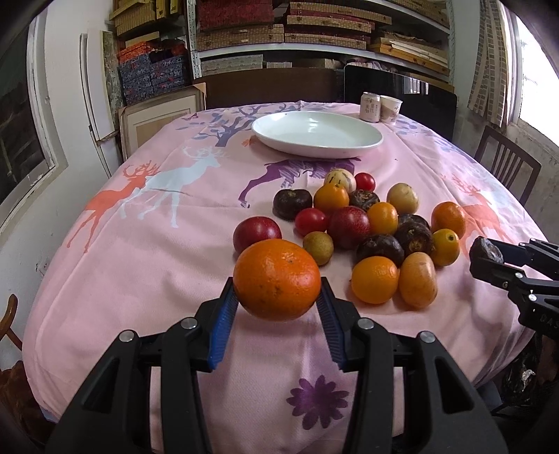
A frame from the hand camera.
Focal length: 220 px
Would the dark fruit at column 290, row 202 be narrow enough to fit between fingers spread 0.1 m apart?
Yes.
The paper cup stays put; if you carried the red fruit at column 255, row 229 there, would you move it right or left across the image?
Right.
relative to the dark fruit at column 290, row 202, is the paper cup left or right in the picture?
Right.
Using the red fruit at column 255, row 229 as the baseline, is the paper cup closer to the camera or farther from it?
Farther.
